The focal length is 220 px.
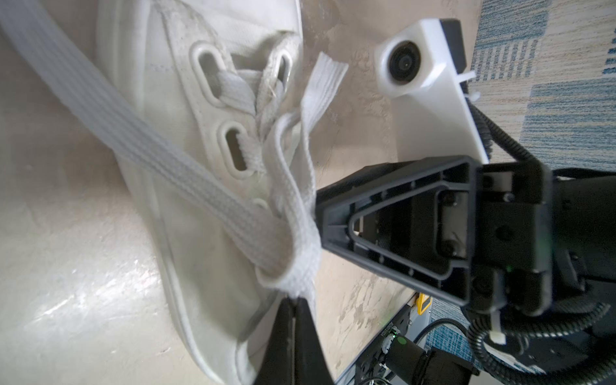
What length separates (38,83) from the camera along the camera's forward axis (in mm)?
84

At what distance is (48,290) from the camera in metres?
0.10

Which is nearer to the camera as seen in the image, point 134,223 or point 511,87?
point 134,223

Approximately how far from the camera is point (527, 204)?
0.11 metres

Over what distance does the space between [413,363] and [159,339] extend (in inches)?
16.16

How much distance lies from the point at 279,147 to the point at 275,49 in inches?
1.85

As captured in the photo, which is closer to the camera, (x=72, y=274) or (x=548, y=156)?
(x=72, y=274)

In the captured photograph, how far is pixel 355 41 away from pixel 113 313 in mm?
278

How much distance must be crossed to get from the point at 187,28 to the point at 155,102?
1.15 inches

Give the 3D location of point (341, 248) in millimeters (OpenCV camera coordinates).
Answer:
(13, 21, 89)

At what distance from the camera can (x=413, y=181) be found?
10.3 cm

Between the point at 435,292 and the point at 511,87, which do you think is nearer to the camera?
the point at 435,292

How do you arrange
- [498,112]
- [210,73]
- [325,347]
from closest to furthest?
[210,73], [325,347], [498,112]

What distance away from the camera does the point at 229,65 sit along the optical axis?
88 millimetres

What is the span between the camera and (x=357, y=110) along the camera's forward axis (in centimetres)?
24.2

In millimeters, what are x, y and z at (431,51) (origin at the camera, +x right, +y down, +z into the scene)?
(64, -68, 115)

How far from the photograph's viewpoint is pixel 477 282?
4.32 inches

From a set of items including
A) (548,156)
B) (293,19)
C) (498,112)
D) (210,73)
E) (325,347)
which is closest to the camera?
(210,73)

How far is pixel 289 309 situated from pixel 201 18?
0.11 metres

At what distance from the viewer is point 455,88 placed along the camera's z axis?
118mm

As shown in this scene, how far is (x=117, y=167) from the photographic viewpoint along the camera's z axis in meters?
0.11

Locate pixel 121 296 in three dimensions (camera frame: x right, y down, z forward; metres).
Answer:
(-0.110, 0.057, 0.122)

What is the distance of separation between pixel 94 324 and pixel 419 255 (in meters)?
0.18
